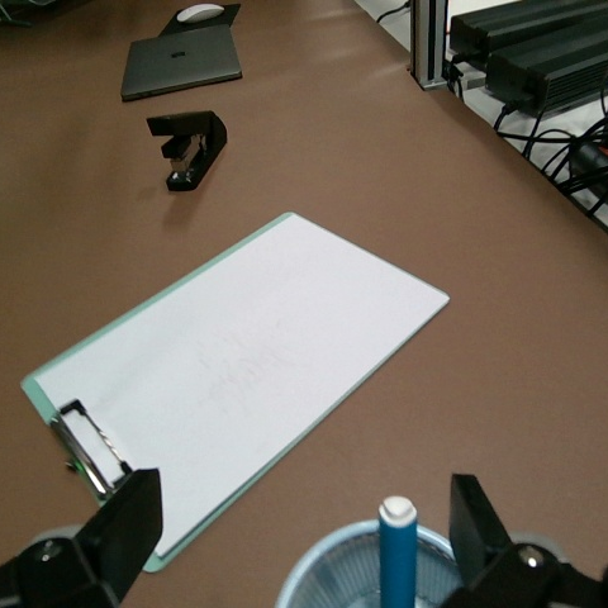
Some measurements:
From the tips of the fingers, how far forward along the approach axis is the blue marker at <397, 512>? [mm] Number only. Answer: 25
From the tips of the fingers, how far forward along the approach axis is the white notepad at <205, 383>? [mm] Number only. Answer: 229
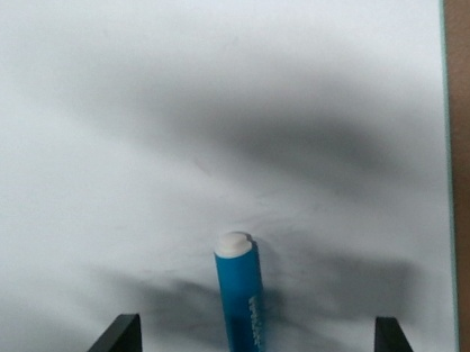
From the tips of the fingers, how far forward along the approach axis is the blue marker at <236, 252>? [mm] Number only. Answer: 13
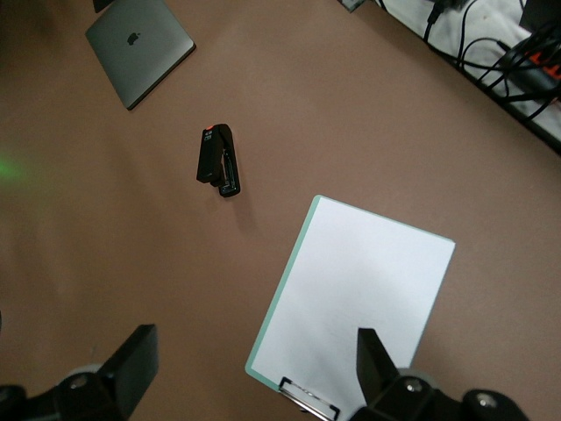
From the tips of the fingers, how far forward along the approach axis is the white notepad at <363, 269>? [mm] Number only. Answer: 340
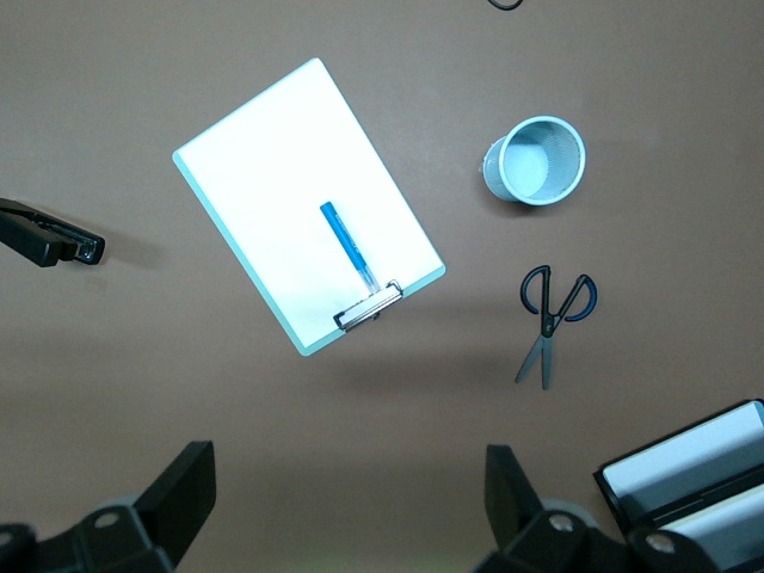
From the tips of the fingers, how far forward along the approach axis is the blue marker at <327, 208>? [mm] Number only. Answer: 422
